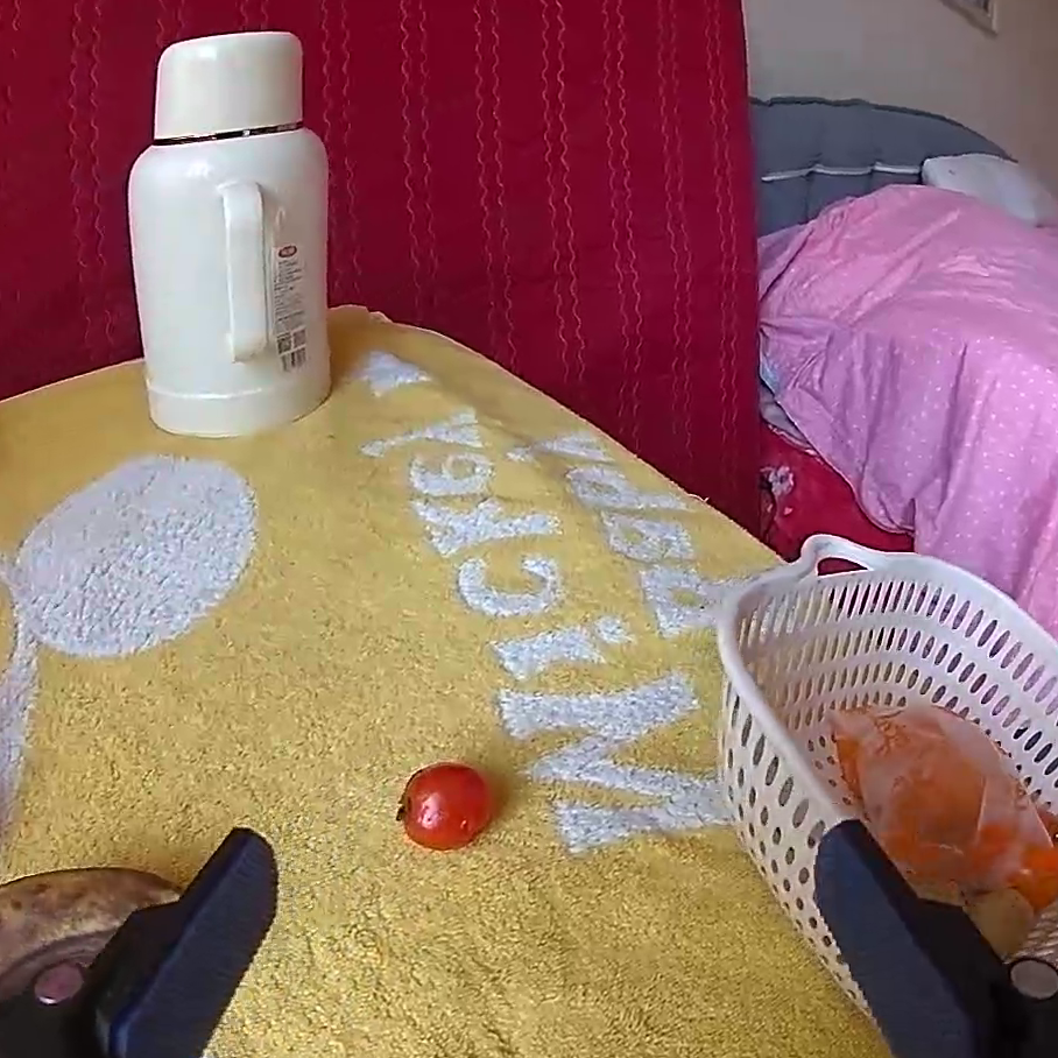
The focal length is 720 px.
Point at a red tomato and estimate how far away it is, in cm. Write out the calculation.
Location: (444, 804)
Endpoints: (401, 795), (493, 818)
Size in pixels = sqrt((493 - 401)**2 + (818 - 795)**2) = 95 px
True size ~ 2.9 cm
Depth = focal length * true size / size in pixels = 720 * 2.9 / 95 = 22.0 cm
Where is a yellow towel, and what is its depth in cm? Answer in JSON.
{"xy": [365, 609], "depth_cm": 29.2}
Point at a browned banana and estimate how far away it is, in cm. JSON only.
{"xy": [27, 918], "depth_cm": 15.0}
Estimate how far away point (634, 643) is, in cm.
29.1
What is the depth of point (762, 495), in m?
1.25
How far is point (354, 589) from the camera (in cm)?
30.1
